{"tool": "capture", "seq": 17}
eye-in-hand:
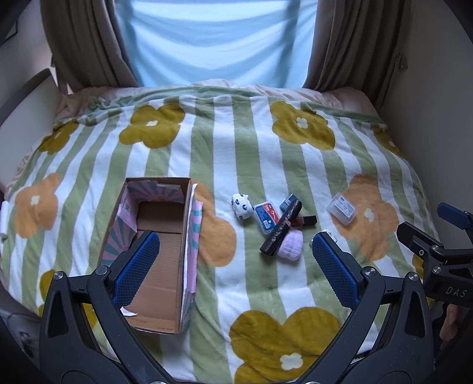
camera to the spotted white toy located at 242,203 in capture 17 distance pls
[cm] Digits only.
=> 43.1
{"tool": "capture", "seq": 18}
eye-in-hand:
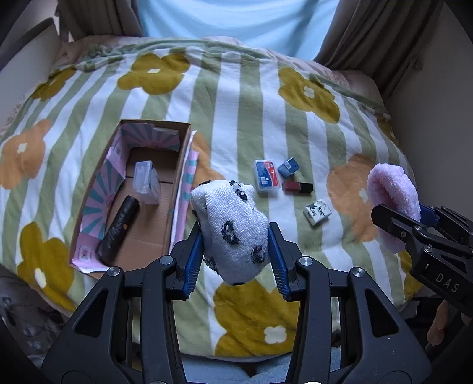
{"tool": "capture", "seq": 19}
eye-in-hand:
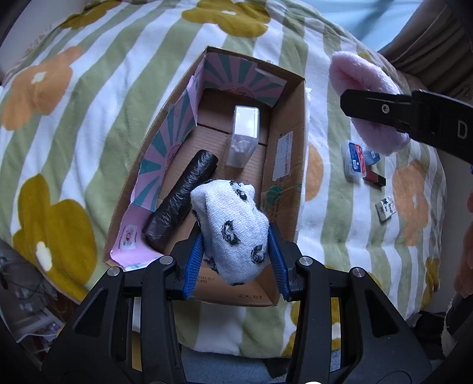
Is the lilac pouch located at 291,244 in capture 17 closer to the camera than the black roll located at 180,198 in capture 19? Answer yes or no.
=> No.
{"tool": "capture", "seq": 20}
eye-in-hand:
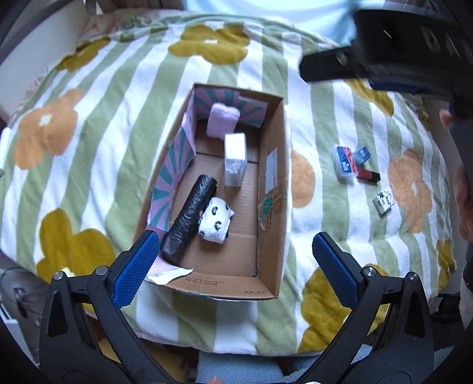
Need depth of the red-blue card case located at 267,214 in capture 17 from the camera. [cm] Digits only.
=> 42.5
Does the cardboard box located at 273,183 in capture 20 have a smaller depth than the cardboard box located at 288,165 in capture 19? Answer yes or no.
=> No.
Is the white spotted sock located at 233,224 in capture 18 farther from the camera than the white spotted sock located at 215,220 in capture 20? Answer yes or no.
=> No.
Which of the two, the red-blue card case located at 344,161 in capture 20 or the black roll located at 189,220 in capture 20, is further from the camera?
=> red-blue card case
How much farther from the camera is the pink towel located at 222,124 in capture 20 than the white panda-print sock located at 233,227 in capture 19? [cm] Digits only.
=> 20.7
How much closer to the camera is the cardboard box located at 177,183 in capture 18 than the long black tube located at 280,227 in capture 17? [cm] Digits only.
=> 10.1
